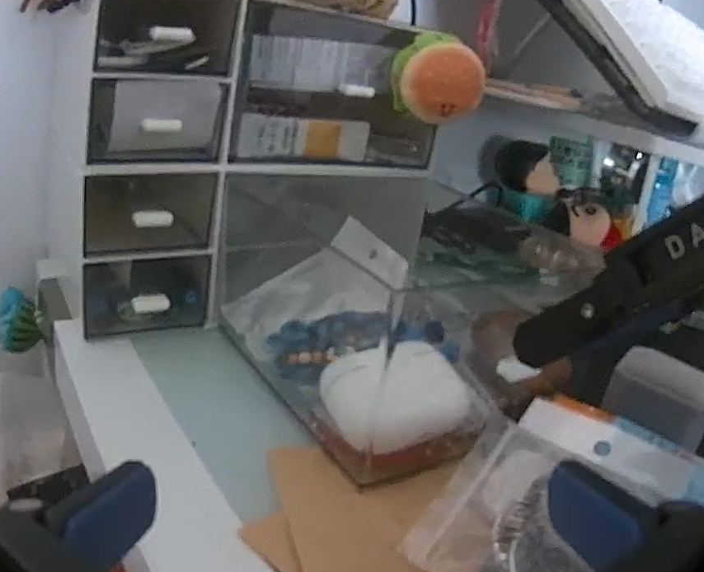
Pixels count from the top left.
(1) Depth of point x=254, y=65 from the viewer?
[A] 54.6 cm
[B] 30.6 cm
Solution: B
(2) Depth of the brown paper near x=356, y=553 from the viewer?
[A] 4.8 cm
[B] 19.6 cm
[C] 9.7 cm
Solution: B
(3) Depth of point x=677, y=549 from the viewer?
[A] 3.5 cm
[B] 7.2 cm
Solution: B
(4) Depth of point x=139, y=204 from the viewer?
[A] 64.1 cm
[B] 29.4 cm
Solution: B
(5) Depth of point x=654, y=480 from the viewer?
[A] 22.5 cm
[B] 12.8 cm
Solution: A
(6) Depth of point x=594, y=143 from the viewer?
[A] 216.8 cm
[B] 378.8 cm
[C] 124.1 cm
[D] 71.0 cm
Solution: D
